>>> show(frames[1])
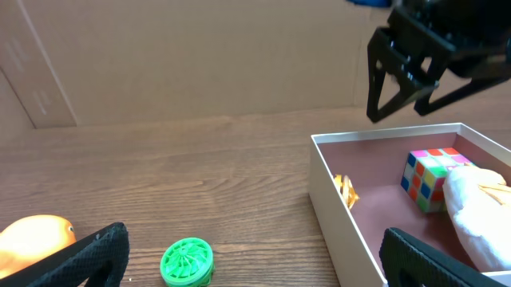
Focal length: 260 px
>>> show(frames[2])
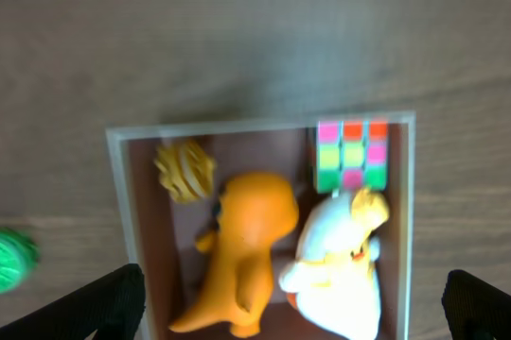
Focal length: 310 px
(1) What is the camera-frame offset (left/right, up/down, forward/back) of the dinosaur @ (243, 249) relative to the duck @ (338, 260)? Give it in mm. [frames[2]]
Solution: left by 72 mm; up by 6 mm; forward by 7 mm
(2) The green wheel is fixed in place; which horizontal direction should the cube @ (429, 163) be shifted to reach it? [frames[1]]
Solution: left
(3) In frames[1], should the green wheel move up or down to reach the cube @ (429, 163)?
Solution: up
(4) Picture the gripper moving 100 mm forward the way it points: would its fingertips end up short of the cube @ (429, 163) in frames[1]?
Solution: yes
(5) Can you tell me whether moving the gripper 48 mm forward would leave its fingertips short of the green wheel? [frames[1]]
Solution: yes
